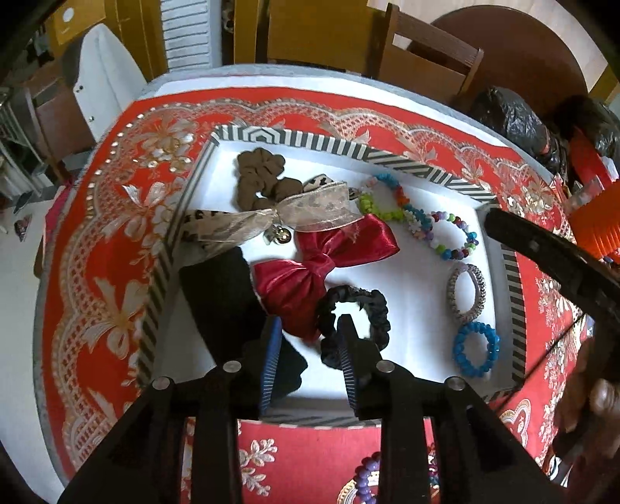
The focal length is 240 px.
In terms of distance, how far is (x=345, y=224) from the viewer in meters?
0.178

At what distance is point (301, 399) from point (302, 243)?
118 mm

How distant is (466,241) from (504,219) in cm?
13.8

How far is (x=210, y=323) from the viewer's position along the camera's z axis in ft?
0.434

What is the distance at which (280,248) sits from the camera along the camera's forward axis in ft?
0.623

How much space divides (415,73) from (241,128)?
28.84 inches

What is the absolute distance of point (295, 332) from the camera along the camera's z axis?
0.153 metres

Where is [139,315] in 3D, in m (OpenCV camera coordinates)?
(-0.137, 0.044, 0.152)

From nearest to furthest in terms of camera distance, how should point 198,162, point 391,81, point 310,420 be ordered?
point 310,420, point 198,162, point 391,81

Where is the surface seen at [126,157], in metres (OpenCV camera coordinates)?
(-0.222, -0.124, 0.203)

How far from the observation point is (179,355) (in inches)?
5.75

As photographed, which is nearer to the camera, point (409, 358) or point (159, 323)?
point (159, 323)

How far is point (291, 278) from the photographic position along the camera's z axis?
164 millimetres

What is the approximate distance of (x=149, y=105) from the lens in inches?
9.55

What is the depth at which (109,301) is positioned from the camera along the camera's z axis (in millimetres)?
149

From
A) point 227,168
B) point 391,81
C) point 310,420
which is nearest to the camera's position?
point 310,420

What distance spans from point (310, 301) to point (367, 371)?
0.084 meters

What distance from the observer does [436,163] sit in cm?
27.6

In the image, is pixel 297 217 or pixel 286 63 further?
pixel 286 63

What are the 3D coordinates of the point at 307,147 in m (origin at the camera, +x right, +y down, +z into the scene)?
(-0.002, -0.108, 0.211)

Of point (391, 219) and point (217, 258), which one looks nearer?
point (217, 258)

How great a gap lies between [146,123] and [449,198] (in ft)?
1.331
